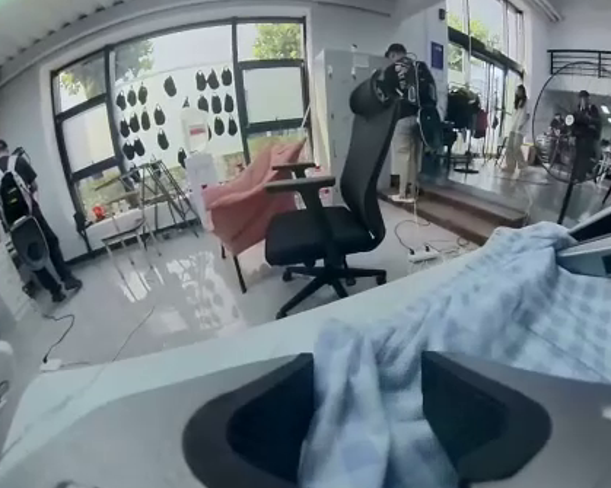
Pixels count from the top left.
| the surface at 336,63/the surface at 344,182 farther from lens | The surface at 336,63. |
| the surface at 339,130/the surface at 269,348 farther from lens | The surface at 339,130. |
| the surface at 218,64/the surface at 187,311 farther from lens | The surface at 218,64. |
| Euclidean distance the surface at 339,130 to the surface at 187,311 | 2.36 m. |
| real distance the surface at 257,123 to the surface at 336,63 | 1.28 m. |
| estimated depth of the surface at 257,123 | 2.85 m. |
